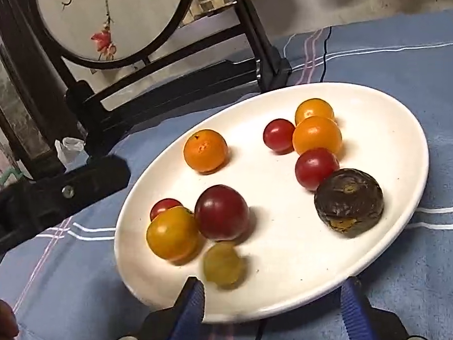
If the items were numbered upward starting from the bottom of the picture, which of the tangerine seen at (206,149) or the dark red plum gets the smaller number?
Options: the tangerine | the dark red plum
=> the dark red plum
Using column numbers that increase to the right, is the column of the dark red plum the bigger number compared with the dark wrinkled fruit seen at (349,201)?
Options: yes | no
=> no
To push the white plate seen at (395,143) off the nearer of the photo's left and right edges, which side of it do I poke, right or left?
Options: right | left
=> left
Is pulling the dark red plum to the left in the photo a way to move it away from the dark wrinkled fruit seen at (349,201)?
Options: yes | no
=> yes
